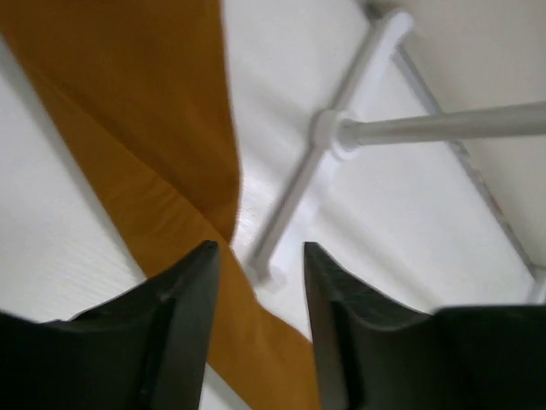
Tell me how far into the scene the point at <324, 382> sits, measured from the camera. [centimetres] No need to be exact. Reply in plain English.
I'd estimate 8cm.
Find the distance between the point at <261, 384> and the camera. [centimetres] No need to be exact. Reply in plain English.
About 34cm.
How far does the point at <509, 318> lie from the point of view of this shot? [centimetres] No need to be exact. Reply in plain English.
Somewhere near 3cm.
